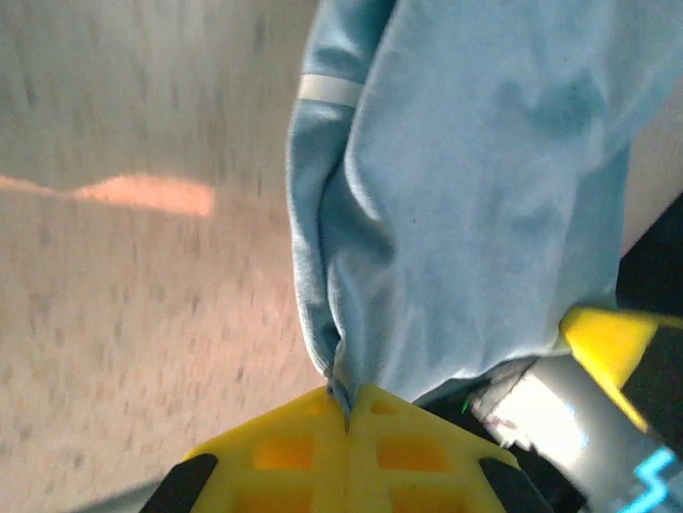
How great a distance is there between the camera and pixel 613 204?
217 mm

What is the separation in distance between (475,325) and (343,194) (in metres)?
0.103

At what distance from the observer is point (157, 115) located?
0.089 meters

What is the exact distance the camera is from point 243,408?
0.643ft

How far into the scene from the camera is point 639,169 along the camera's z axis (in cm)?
35.8

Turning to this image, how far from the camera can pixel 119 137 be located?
87mm

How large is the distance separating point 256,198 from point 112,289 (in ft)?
0.150

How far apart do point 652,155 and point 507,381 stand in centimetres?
41.2

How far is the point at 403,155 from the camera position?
0.426 feet

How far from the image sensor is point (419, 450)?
2.79 inches

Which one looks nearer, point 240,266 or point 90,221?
point 90,221

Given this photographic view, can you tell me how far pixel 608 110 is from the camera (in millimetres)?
186

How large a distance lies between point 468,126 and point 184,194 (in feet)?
0.314

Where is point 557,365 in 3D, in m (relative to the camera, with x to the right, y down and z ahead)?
(0.359, 0.182, 0.689)

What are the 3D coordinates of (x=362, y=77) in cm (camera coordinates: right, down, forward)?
(0.6, -4.7, 11.0)

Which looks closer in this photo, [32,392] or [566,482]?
[32,392]

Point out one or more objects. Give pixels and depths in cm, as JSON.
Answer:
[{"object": "cloth", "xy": [459, 214], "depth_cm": 16.1}]

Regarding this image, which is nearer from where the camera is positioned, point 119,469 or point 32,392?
point 32,392
